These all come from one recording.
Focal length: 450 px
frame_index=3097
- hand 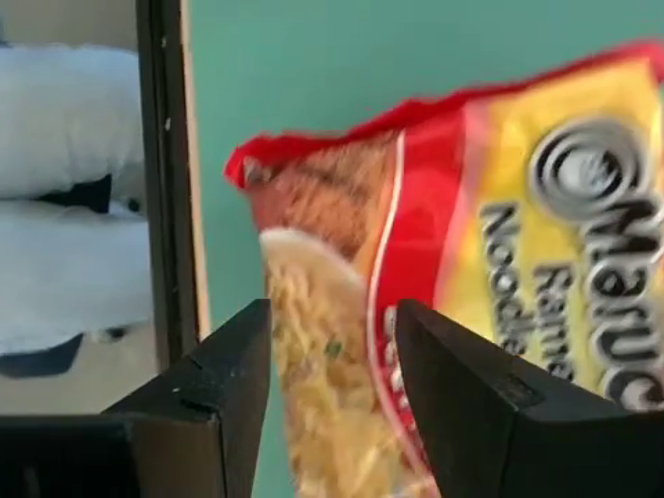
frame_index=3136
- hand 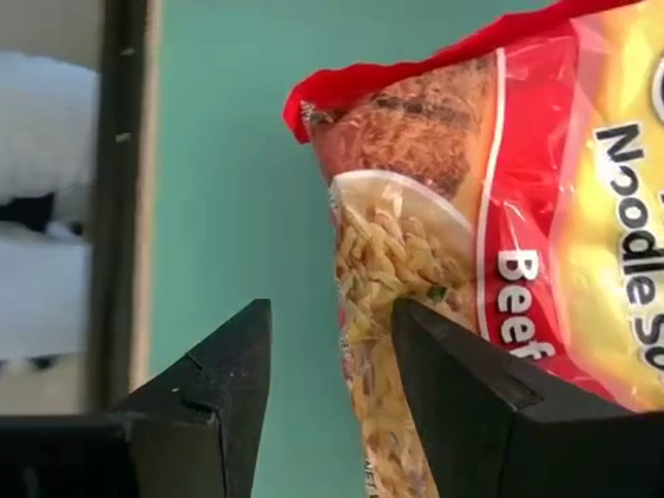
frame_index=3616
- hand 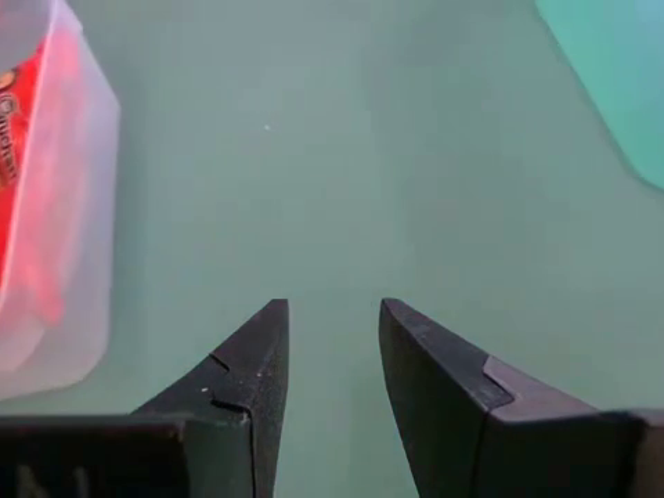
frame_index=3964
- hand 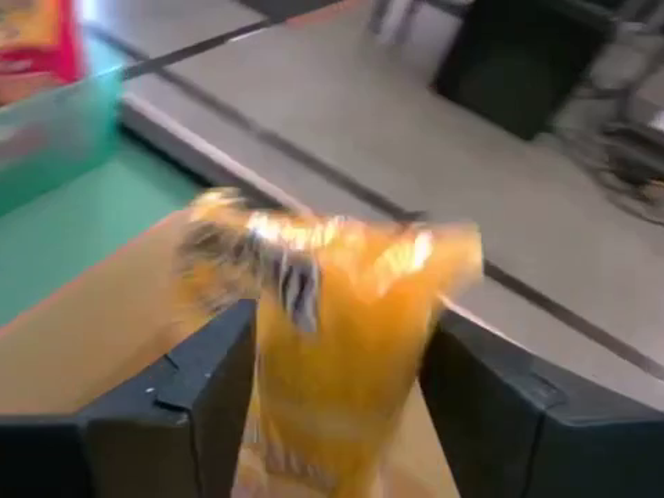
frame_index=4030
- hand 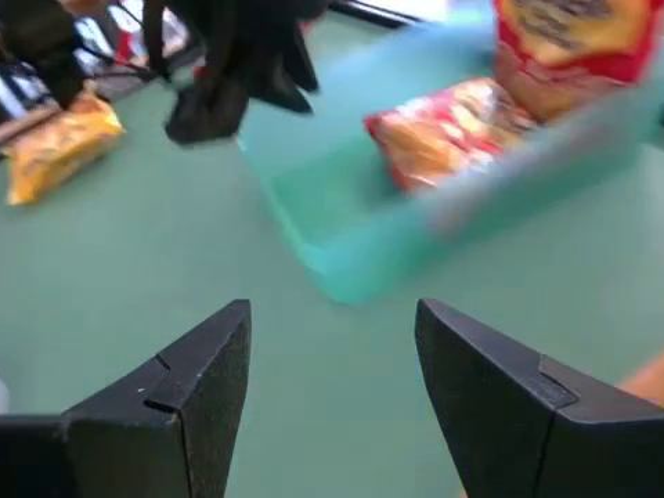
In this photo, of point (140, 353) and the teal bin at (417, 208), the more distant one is point (140, 353).
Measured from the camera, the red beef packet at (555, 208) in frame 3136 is 0.103 m away.
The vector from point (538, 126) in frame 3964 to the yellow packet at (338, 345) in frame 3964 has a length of 2.513 m.
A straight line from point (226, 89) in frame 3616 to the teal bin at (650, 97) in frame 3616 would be 0.198 m long.
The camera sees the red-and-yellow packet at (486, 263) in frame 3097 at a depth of 0.110 m.
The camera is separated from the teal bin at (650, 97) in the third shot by 0.164 m.
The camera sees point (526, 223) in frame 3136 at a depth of 0.103 m.
